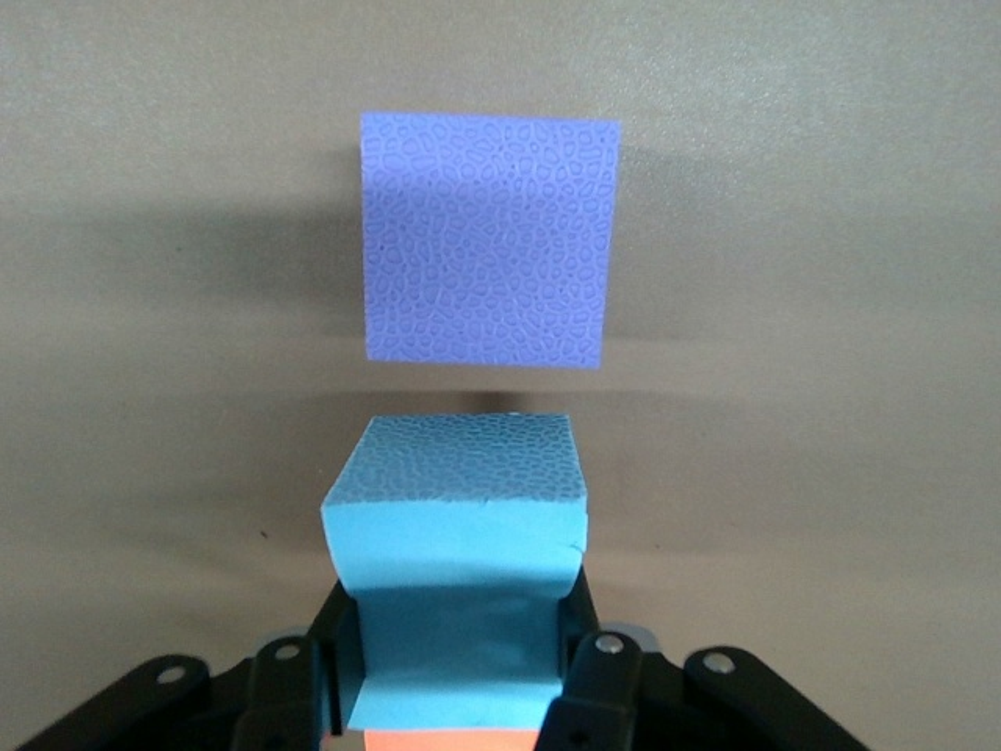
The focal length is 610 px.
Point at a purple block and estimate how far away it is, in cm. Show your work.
Location: (488, 210)
Opposite edges: (482, 364), (490, 117)
Span in pixels = sqrt((490 - 482)^2 + (364 - 117)^2) = 247 px
Physical span ≈ 5.9 cm
Distance from the camera = focal length * physical span / span in pixels = 610 * 5.9 / 247 = 14.6 cm
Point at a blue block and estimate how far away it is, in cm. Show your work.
Location: (457, 512)
Opposite edges: (338, 571), (577, 571)
Span in pixels = 577 - 338 = 239 px
Physical span ≈ 5.4 cm
Distance from the camera = focal length * physical span / span in pixels = 610 * 5.4 / 239 = 13.8 cm
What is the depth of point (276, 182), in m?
0.198
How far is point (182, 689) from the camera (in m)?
0.104
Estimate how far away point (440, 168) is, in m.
0.141
